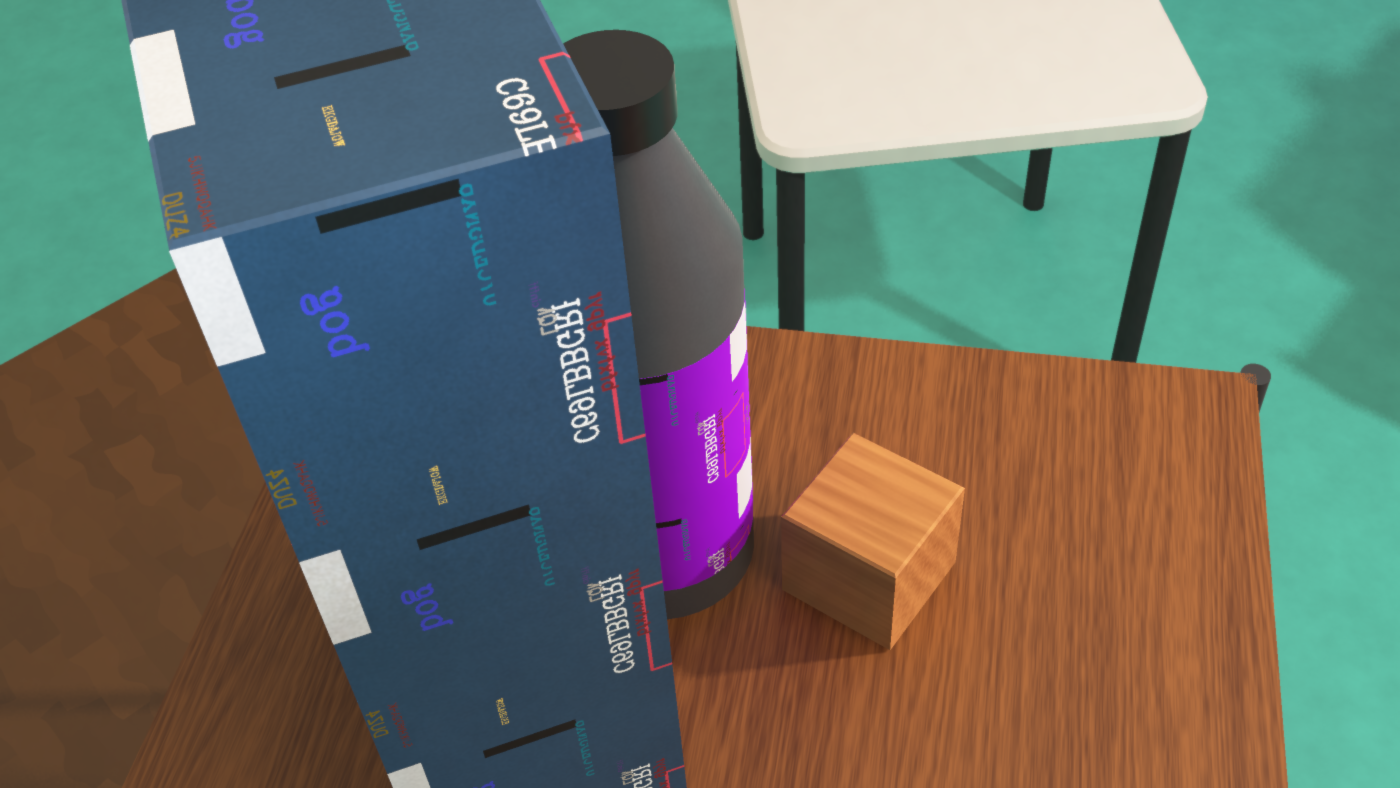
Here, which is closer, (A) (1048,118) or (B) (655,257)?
(B) (655,257)

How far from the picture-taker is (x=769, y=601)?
46.3 cm

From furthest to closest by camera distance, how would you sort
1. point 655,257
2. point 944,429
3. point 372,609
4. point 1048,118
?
1. point 1048,118
2. point 944,429
3. point 655,257
4. point 372,609

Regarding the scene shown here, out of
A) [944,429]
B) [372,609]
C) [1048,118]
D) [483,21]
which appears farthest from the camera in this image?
[1048,118]

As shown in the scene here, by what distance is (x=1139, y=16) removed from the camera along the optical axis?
156.7 centimetres

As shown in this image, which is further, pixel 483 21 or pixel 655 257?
pixel 655 257

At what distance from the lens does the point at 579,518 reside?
0.810 feet

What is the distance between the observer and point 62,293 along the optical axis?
2046 mm

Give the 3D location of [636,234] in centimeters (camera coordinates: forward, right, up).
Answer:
(35.8, -1.5, 3.7)

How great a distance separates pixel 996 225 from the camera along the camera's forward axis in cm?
204.5

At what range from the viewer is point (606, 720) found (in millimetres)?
293

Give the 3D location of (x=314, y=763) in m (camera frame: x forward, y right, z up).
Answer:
(0.434, -0.109, -0.105)

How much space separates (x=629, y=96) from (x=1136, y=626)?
0.226m

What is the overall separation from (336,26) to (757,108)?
1.312 m

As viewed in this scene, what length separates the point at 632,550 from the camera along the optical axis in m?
0.258

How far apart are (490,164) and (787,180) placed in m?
1.307

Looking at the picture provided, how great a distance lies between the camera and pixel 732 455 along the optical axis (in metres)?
0.423

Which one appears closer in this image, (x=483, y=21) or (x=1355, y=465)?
(x=483, y=21)

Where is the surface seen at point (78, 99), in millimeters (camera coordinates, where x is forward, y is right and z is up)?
(2333, -945, 448)

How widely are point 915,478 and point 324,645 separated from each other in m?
0.183

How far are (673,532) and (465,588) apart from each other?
183 millimetres

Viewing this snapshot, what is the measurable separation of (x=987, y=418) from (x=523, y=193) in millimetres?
334

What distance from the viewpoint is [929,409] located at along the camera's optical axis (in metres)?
0.511
